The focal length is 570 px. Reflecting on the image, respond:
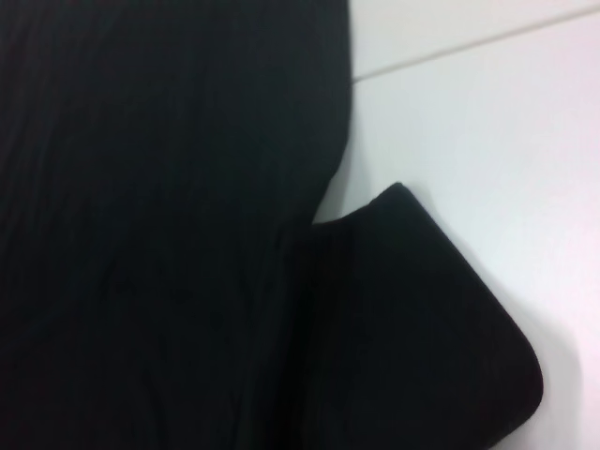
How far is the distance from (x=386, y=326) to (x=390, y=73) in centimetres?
15.6

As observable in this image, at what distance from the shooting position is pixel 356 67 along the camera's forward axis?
1.140ft

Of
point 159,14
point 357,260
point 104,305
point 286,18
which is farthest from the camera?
point 159,14

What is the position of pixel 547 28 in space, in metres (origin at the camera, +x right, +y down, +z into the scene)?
(0.127, -0.104, 0.300)

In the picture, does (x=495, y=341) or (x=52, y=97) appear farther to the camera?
(x=52, y=97)

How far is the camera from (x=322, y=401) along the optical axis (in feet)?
0.830

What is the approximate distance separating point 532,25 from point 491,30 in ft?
0.070

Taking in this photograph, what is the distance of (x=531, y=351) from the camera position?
0.223 metres

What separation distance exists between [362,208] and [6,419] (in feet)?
0.772

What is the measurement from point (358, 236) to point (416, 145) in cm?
5.9

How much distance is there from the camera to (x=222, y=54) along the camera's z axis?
1.358 feet

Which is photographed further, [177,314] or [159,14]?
[159,14]

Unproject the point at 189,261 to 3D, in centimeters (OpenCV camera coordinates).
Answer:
(-6.6, 2.0, 32.6)

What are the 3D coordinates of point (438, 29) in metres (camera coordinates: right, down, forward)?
(0.077, -0.115, 0.334)

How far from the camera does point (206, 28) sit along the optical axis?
1.438ft

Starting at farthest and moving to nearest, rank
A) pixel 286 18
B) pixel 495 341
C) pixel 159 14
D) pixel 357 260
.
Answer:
pixel 159 14
pixel 286 18
pixel 357 260
pixel 495 341

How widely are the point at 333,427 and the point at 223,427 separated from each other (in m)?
0.056

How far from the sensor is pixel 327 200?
1.006 feet

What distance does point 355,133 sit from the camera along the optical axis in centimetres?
32.2

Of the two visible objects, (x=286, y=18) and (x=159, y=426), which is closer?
(x=159, y=426)

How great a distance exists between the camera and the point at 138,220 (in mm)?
362

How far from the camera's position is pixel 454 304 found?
0.246 meters

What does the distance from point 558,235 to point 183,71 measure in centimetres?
29.2
